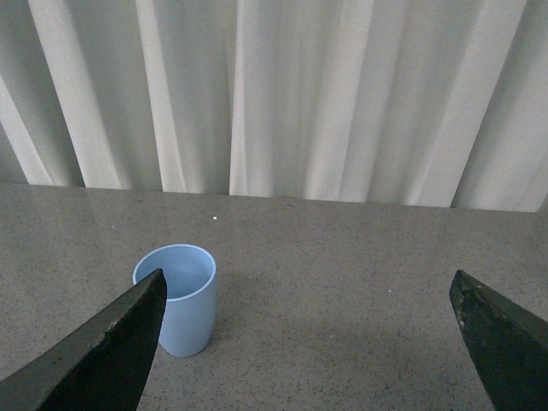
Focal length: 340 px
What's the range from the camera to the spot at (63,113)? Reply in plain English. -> In camera coordinates, the spot at (63,113) has a depth of 588mm.
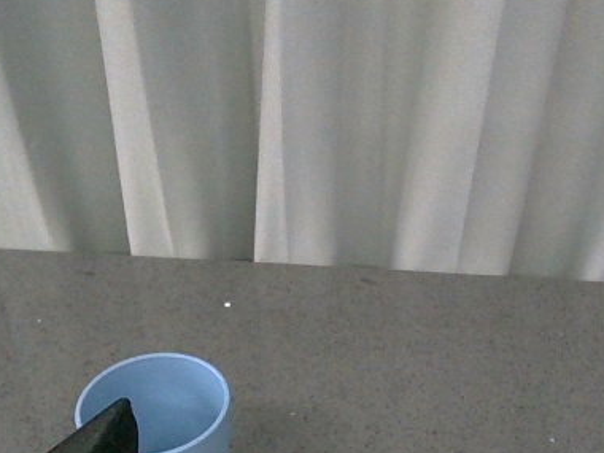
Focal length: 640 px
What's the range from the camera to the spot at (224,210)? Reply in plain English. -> In camera coordinates, the spot at (224,210) has a depth of 681mm.
